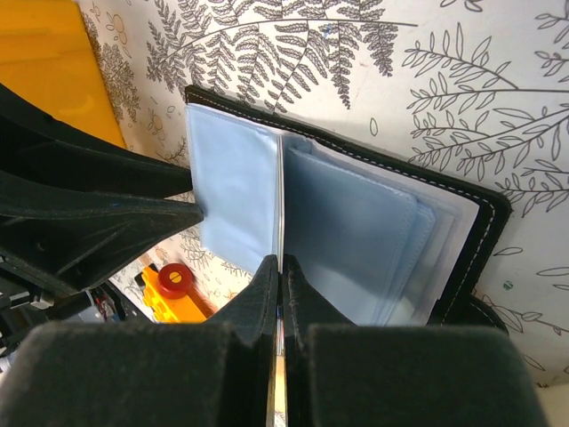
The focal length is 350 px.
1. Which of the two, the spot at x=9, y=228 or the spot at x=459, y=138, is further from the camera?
The spot at x=9, y=228
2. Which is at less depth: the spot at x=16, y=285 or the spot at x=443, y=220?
The spot at x=443, y=220
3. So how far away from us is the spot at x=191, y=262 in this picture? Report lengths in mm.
~277 millimetres
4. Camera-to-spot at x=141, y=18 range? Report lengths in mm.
~189 millimetres
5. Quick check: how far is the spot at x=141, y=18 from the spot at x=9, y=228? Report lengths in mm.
~127 millimetres
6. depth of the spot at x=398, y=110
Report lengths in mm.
~117 millimetres
